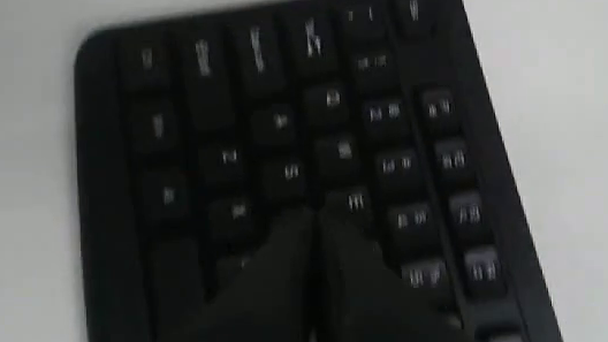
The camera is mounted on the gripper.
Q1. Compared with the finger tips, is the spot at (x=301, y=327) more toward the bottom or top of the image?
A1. The spot at (x=301, y=327) is closer to the bottom edge than the finger tips.

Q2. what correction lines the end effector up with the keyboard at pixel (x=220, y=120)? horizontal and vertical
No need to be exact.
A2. Just 30 millimetres to the left and 7 millimetres up.

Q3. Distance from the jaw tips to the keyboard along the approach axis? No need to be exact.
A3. It's 76 millimetres.

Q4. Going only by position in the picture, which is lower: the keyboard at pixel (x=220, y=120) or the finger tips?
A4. The finger tips are lower in the picture.

